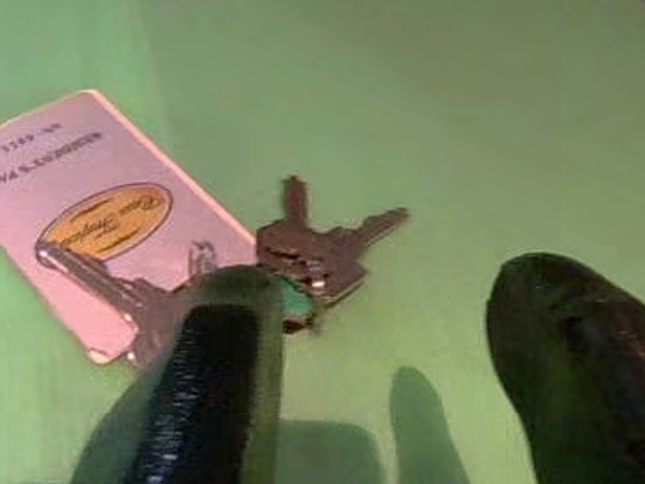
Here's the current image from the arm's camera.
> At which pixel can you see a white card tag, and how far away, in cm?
(82, 221), 18.6 centimetres
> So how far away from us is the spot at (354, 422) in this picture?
16.8 centimetres
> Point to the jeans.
no jeans in view
